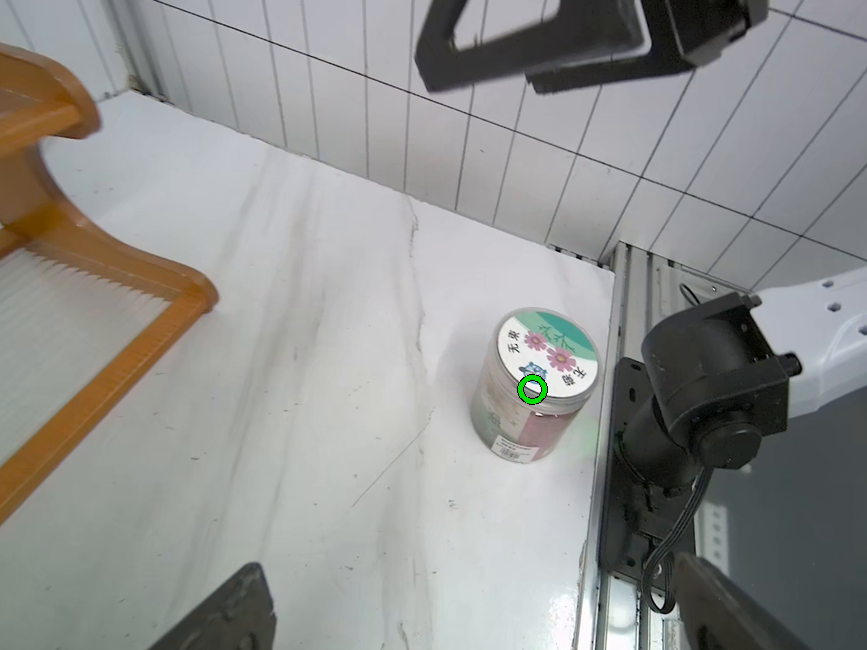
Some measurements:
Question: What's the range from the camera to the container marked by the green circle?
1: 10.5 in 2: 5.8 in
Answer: 1

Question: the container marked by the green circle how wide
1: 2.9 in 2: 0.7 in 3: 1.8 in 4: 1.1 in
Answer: 1

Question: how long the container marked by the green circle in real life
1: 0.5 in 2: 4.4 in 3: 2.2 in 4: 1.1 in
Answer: 2

